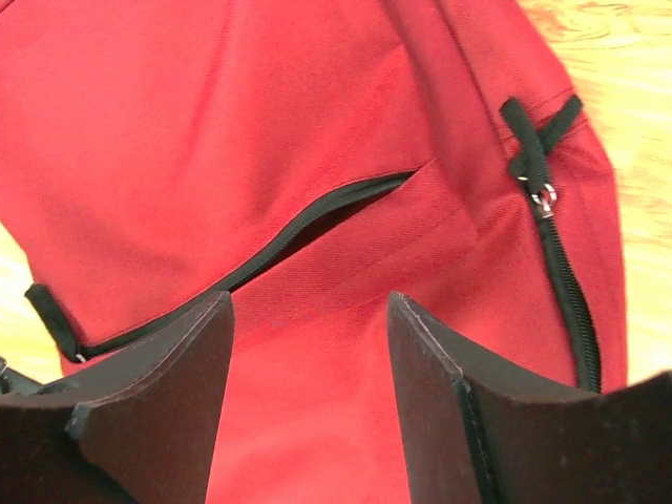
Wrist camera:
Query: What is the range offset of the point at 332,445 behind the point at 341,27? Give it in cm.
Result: 7.3 centimetres
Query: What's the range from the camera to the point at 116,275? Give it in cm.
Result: 21.1 centimetres
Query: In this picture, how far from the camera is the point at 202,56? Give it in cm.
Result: 20.2 centimetres
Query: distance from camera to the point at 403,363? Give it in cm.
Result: 12.3 centimetres
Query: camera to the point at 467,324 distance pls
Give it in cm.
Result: 22.6 centimetres
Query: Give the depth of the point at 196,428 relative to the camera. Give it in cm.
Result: 10.4 centimetres
